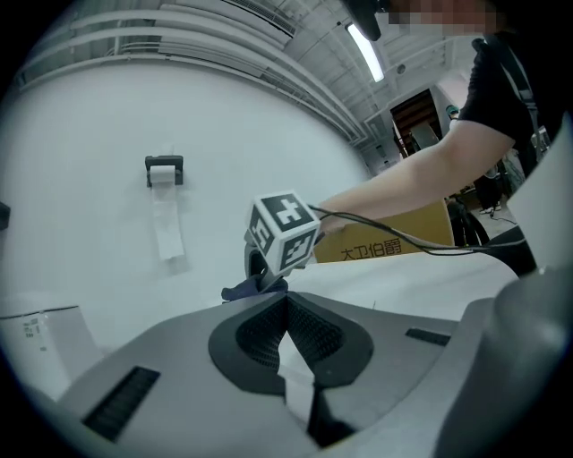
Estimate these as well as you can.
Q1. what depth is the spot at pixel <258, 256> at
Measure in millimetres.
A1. 255

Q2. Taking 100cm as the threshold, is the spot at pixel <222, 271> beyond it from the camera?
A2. no

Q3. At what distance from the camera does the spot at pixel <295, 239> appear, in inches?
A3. 6.0

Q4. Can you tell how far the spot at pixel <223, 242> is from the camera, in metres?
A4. 0.595

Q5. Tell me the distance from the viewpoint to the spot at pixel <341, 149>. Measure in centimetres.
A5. 214.7

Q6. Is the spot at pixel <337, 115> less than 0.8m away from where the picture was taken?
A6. no

